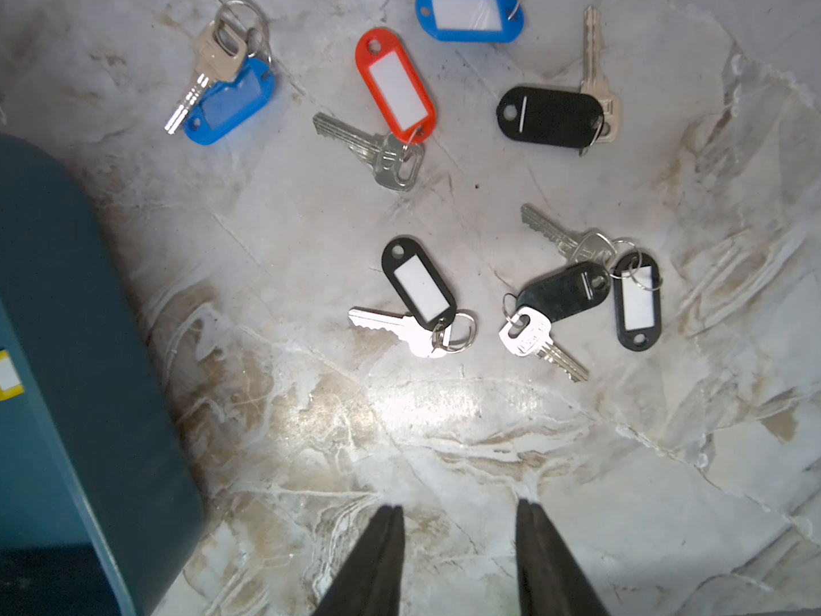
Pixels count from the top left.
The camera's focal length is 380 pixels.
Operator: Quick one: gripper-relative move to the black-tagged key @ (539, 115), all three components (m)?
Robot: Right 0.034 metres; up 0.083 metres; forward 0.130 metres.
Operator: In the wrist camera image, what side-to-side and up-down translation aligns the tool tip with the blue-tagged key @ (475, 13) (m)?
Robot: Right 0.004 metres; up 0.119 metres.
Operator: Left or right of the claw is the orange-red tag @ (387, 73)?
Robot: Left.
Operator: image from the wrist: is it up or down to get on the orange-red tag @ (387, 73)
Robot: Up.
